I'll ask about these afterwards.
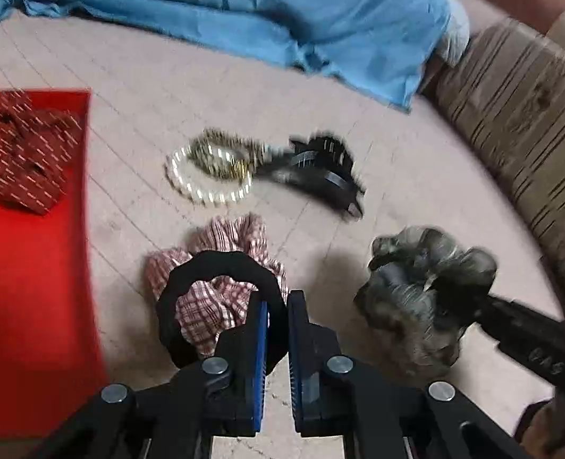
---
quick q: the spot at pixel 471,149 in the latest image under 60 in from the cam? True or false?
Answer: true
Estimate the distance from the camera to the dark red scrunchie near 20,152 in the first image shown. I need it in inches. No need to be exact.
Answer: 6 in
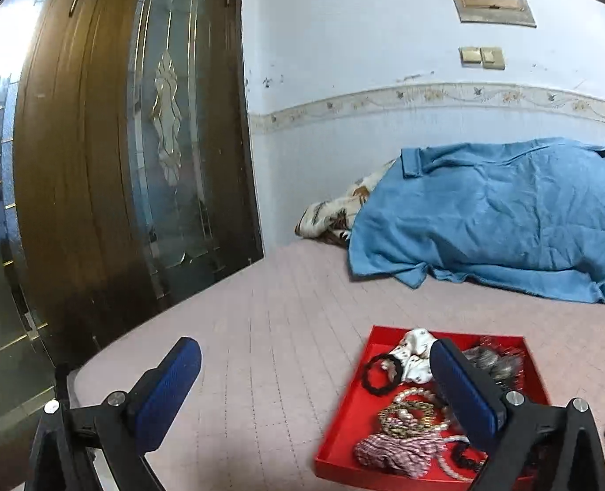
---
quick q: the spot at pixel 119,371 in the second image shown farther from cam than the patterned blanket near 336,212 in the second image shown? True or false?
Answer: false
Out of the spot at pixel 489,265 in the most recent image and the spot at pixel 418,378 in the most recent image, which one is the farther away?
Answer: the spot at pixel 489,265 in the most recent image
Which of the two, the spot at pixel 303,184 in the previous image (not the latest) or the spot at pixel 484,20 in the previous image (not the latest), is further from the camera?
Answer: the spot at pixel 484,20 in the previous image (not the latest)
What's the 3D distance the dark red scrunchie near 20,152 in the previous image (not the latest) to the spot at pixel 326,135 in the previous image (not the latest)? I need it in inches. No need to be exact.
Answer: 10 in
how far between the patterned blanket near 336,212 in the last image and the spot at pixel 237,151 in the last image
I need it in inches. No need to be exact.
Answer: 24 in
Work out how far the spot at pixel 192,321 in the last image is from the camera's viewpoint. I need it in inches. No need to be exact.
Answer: 19 in
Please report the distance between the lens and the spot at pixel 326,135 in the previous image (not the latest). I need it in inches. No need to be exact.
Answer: 11 in
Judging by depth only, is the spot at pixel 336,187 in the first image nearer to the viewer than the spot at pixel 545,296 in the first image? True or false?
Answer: true
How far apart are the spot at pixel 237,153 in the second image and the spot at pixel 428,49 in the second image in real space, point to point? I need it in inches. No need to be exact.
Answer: 36 in
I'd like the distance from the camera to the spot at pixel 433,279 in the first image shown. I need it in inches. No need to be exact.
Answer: 7 in
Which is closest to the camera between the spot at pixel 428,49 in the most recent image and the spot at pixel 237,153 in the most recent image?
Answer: the spot at pixel 428,49 in the most recent image
